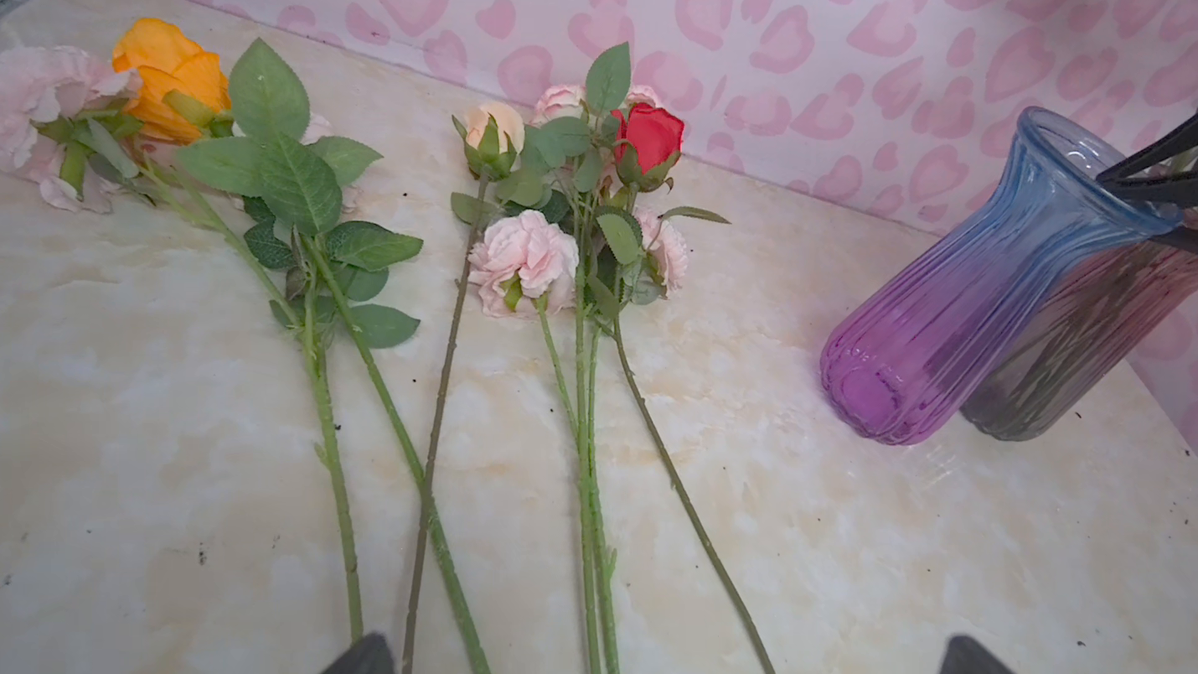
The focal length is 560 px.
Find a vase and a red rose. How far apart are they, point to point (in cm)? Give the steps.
Vase: pixel (925, 338), depth: about 38.2 cm
Red rose: pixel (651, 128), depth: about 41.7 cm
Difference across the image: about 23.7 cm
Depth difference = 41.7 - 38.2 = 3.5 cm
Straight-line distance = sqrt(difference across the image^2 + depth difference^2) = sqrt(23.7^2 + 3.5^2) = 24.0 cm
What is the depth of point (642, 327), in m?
0.42
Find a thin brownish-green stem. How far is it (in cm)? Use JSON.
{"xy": [640, 401], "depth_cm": 37.6}
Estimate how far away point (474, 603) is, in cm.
27.1
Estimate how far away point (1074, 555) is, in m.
0.45
